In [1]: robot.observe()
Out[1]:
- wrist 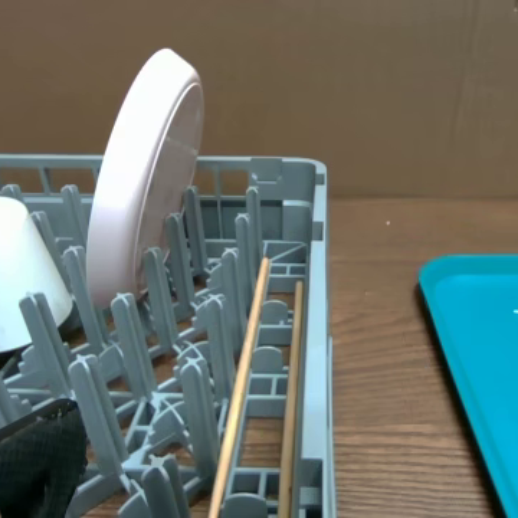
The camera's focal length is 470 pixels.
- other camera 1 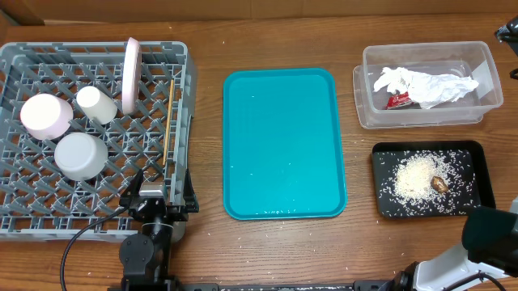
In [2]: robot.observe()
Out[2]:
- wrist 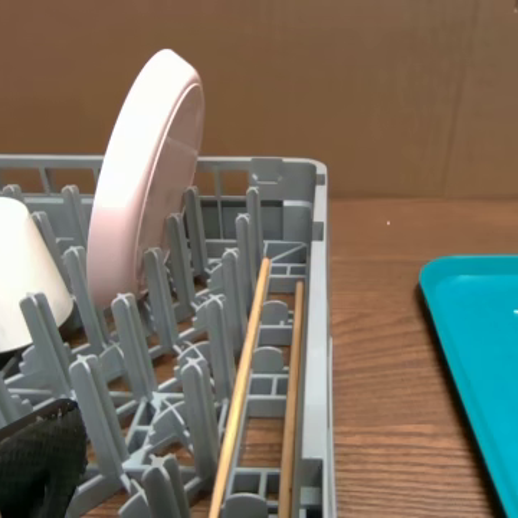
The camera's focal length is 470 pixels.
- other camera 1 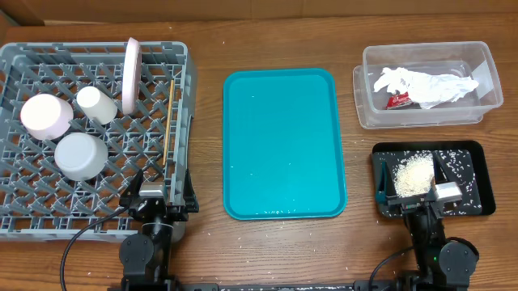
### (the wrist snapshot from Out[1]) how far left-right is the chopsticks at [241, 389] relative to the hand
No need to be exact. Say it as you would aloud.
four centimetres left

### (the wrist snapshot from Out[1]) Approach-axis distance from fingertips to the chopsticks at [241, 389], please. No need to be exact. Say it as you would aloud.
fifteen centimetres

